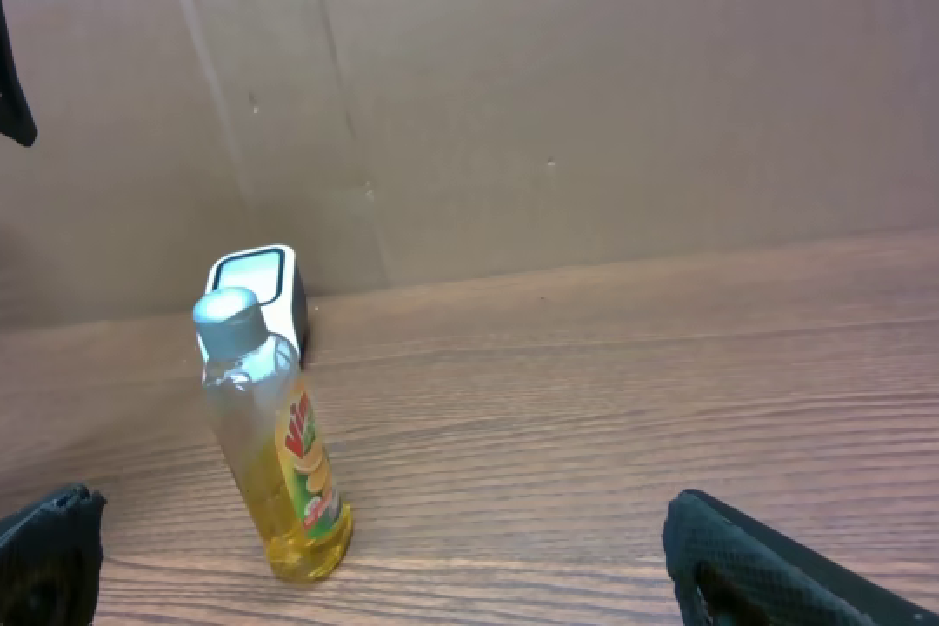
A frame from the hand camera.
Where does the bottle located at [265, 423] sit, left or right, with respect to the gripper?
left

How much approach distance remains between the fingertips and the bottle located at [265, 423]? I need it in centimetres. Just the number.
15

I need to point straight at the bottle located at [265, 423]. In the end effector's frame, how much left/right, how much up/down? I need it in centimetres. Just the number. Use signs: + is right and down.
(-6, 9)

